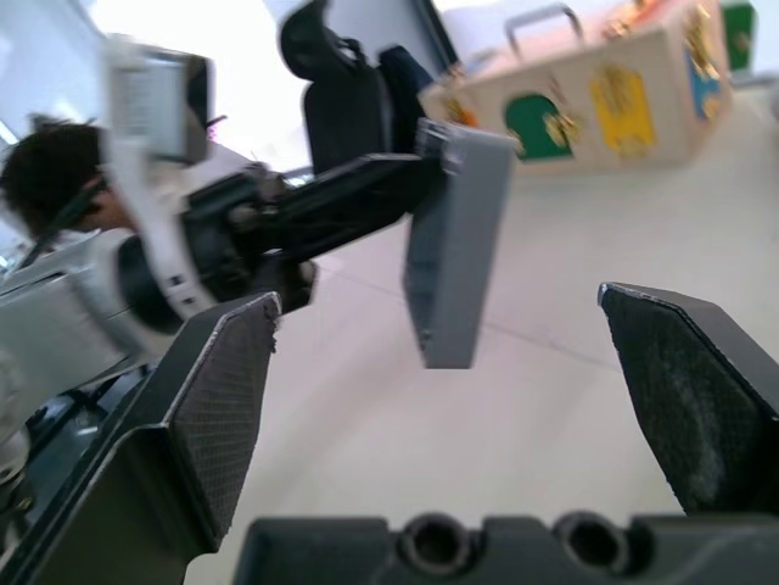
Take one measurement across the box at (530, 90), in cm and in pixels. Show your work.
Actual span ≈ 34.6 cm
Opposite edges: (420, 97), (727, 79)
Span in pixels = √((727 − 420)² + (97 − 79)²) = 308 px
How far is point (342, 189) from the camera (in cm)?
18.4
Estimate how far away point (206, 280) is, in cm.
18.3
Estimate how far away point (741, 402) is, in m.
0.060
